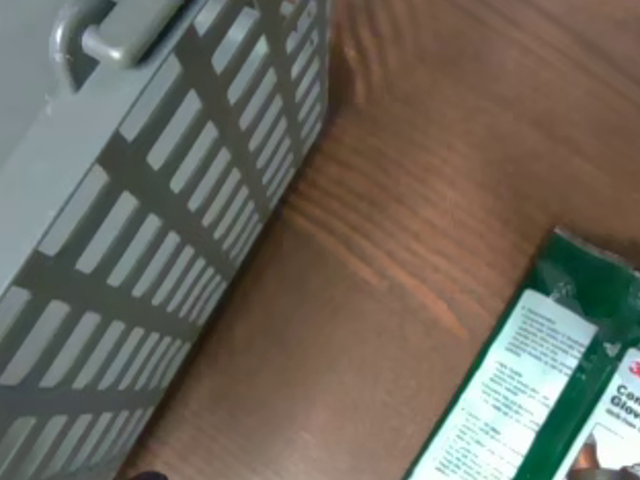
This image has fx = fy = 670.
### What distance is the point at column 154, row 351 from the camera at?
about 32.3 centimeters

### Could you estimate how far the point at column 339, row 158 is from the camera?
about 43.4 centimeters

### How far does the point at column 111, row 25 lie from the point of view of this shot?
about 18.1 centimeters

### If you stretched a string from the point at column 154, row 351 straight to the point at column 339, row 158, how long would it be?
about 17.5 centimeters

### How far is it from the point at column 583, row 193 over to the point at column 300, row 392?
about 21.7 centimeters

### Is it more than 100 centimeters from the camera to the point at column 583, row 193? (yes/no)
no

### Estimate depth: the point at column 300, row 392.
about 39.9 centimeters

### Can you tell how far the point at column 478, row 339 is from the camera?
about 39.5 centimeters

